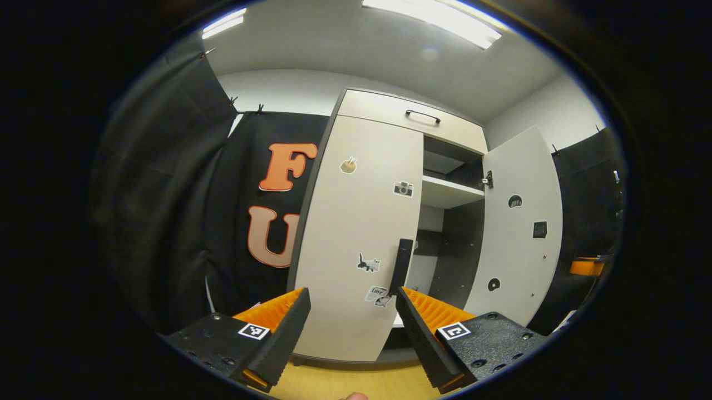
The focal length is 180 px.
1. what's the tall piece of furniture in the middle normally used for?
storing things
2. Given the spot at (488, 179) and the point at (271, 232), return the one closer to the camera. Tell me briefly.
the spot at (488, 179)
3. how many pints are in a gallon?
eight pints
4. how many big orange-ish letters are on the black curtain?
there are two big letters on the curtain.
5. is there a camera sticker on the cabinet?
yes, there's a camera sticker on the front of it.
